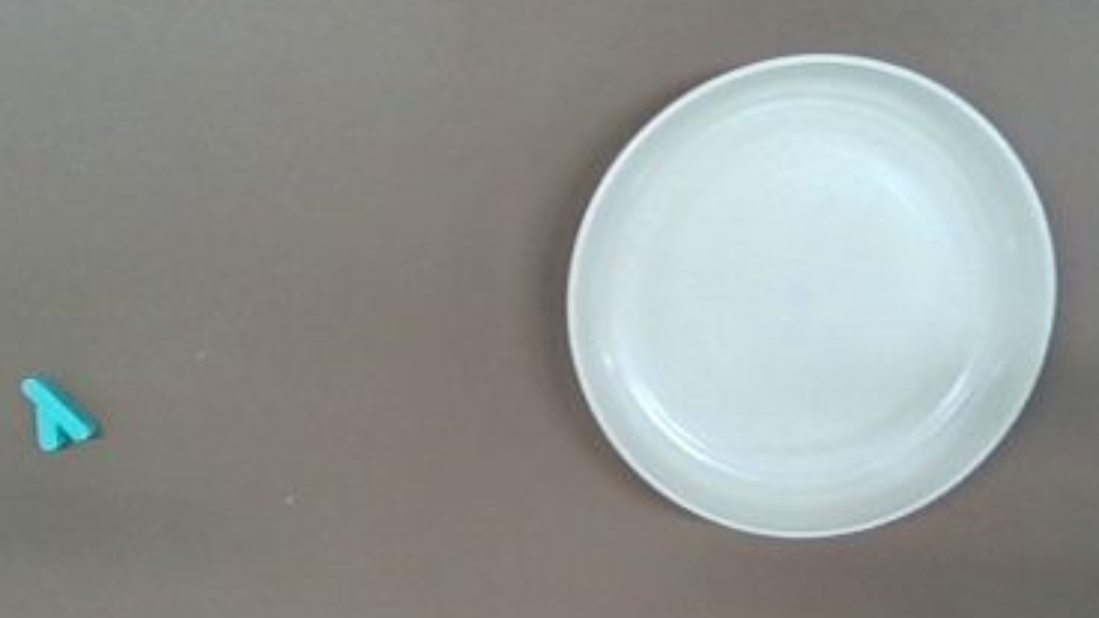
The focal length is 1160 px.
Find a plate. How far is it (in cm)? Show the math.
Pixel: (810, 273)
Edge pixels: (568, 297), (1052, 297)
Size in the image = 1052 - 568 = 484 px
True size ~ 19.6 cm
Depth = focal length * true size / size in the image = 1160 * 19.6 / 484 = 47.0 cm
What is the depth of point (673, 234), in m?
0.478
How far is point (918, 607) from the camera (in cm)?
53.2
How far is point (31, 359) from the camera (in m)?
0.504
